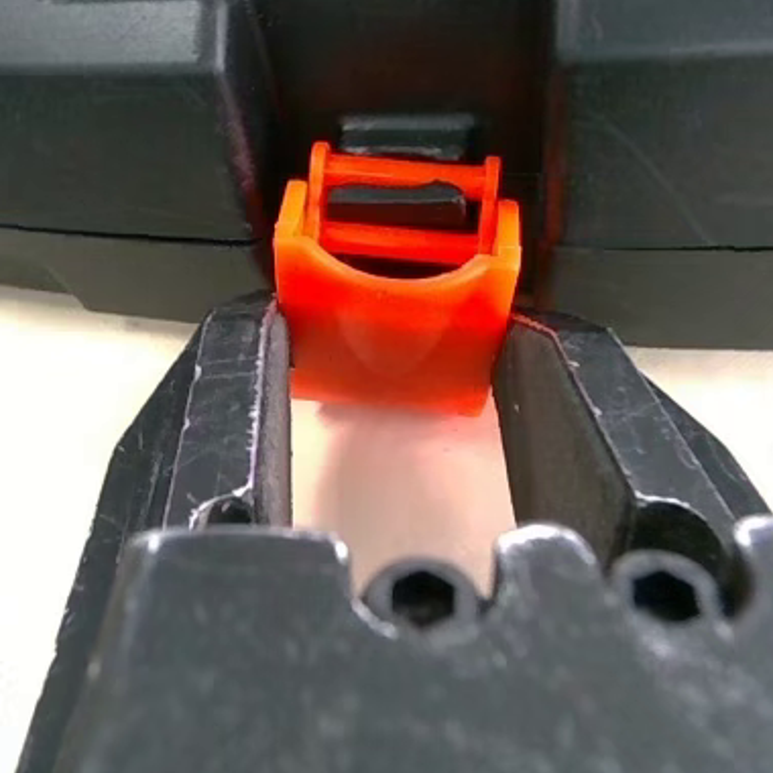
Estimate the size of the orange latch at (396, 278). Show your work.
Actual size ~ 2.9 cm
Endpoints: (274, 267), (515, 289)
Size in the image = sqrt((515 - 274)**2 + (289 - 267)**2) = 242 px
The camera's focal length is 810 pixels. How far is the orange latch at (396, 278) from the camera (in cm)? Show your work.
Distance from the camera = focal length * actual size / size in the image = 810 * 2.9 / 242 = 9.7 cm
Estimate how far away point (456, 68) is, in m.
0.093
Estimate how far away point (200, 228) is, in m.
0.106
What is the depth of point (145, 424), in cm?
7.4
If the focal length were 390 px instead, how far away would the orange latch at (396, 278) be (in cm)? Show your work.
Distance from the camera = focal length * actual size / size in the image = 390 * 2.9 / 242 = 4.7 cm
